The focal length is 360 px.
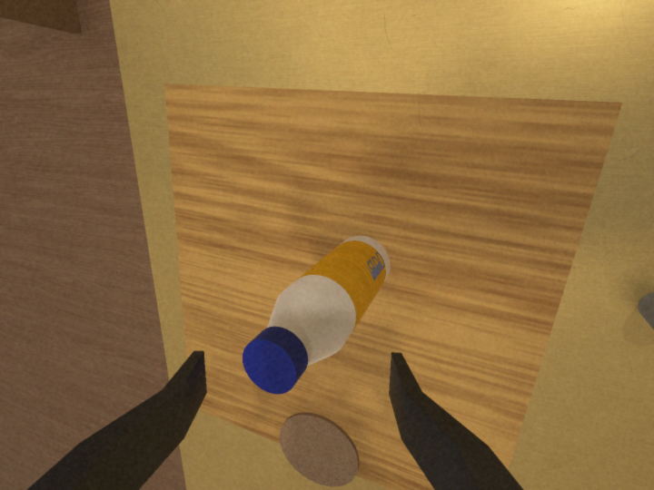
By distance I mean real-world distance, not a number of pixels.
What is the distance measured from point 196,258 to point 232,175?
0.103m

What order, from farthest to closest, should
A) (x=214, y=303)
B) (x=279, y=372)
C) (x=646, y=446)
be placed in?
(x=214, y=303) > (x=646, y=446) > (x=279, y=372)

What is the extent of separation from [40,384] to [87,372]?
51.8 centimetres

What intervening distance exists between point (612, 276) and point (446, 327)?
0.117 meters

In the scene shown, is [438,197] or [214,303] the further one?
[214,303]

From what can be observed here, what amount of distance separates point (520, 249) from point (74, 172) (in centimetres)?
172.9

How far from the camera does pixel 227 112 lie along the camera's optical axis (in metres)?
0.317

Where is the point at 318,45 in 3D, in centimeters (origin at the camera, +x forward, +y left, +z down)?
(27.1, 0.6, -14.8)

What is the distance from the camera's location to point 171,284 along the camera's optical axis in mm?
407

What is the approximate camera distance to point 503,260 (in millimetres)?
265

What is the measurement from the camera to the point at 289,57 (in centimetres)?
28.2

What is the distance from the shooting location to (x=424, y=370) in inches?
12.44

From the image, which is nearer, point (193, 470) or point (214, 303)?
point (214, 303)

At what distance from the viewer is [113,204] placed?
1.457m

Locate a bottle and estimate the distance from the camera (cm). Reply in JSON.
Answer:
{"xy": [316, 314], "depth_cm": 19.5}

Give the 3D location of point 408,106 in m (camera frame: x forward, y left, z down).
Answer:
(0.259, -0.058, -0.098)

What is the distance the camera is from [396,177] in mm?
277

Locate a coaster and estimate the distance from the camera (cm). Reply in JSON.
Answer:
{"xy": [319, 449], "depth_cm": 38.7}

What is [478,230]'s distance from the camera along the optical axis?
0.266 meters
